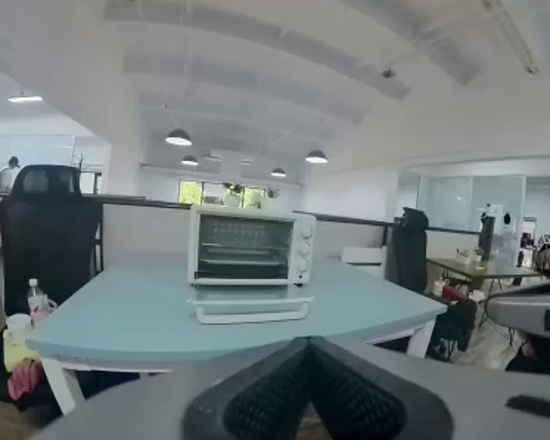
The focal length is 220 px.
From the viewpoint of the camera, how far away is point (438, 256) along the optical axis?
168.4cm

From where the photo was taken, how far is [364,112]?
14.776 ft

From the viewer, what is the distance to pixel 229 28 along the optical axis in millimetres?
2759

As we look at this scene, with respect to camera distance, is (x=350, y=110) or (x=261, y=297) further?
(x=350, y=110)

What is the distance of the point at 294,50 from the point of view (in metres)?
3.112

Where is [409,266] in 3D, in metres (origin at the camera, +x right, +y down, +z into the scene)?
(0.931, 0.327, 1.365)

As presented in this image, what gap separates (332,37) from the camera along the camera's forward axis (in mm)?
2699

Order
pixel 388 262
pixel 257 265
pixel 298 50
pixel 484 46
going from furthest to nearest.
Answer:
pixel 298 50 > pixel 484 46 > pixel 388 262 > pixel 257 265

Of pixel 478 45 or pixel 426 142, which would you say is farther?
pixel 426 142

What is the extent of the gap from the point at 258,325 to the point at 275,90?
4.592 m

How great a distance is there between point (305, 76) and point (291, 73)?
0.277 meters

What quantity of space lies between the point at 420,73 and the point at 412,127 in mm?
1036

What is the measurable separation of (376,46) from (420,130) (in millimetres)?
1700

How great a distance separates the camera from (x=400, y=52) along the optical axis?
101.85 inches

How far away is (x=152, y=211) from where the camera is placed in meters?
1.058

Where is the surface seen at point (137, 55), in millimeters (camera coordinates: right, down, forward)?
(-2457, -2830, 3140)

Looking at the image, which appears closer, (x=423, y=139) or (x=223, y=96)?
(x=423, y=139)

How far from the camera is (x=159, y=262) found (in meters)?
0.926

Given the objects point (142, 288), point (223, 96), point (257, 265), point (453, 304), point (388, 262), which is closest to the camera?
point (142, 288)

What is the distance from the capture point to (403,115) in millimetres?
3733

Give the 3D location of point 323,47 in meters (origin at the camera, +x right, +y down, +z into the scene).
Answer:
(0.688, -2.718, 2.953)

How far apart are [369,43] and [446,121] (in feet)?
5.981

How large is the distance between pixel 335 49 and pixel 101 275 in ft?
12.975
